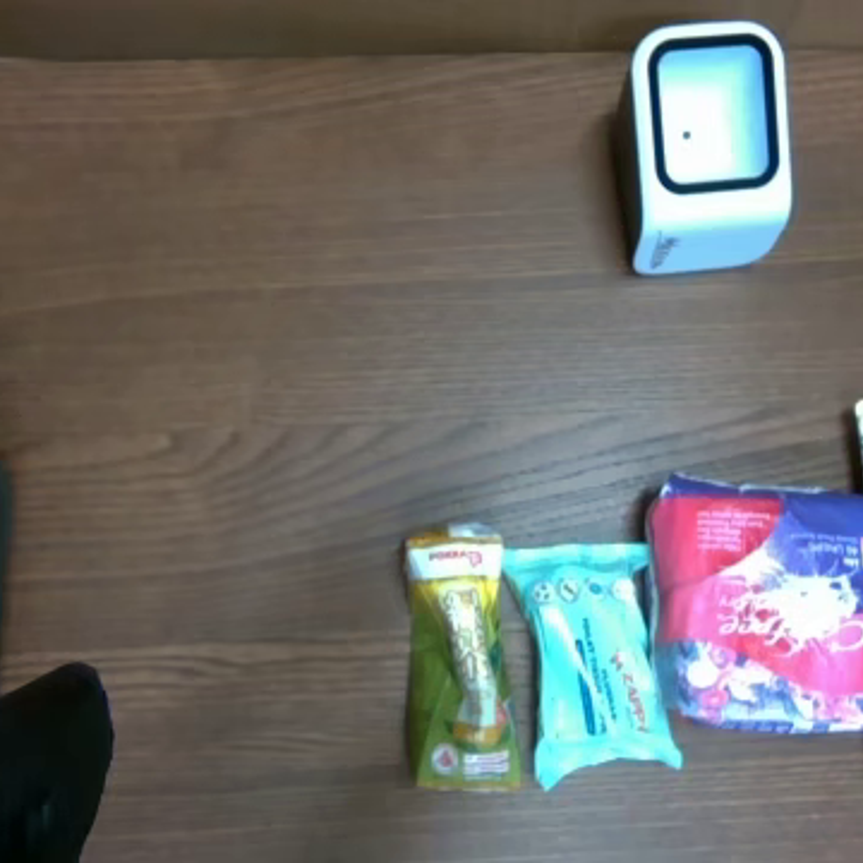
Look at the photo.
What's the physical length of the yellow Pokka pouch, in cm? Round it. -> 13
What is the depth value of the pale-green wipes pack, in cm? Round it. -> 43
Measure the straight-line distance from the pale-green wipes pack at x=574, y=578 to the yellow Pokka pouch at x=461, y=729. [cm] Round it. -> 10
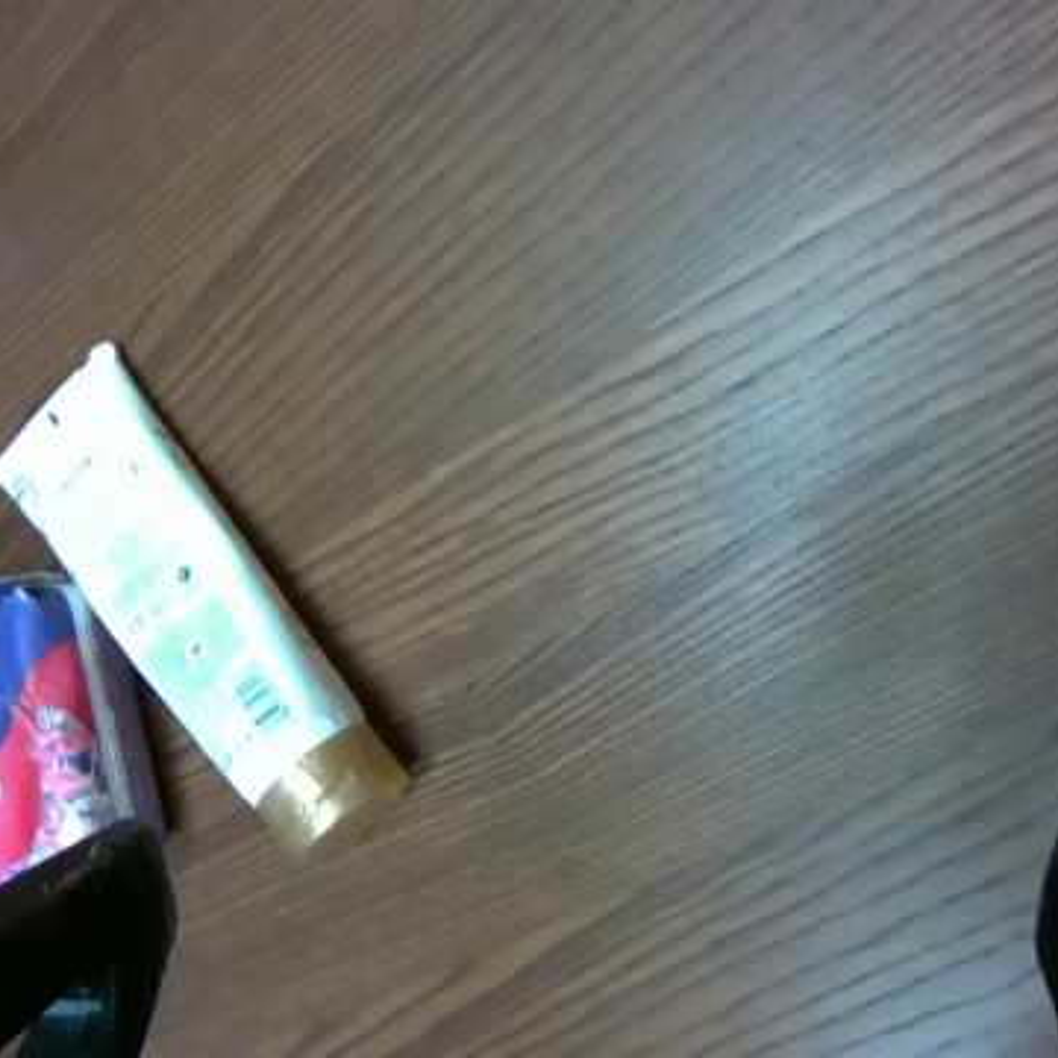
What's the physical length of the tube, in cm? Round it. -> 21
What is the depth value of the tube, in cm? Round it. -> 37
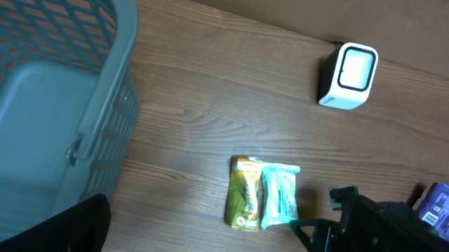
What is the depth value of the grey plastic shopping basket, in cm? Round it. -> 42
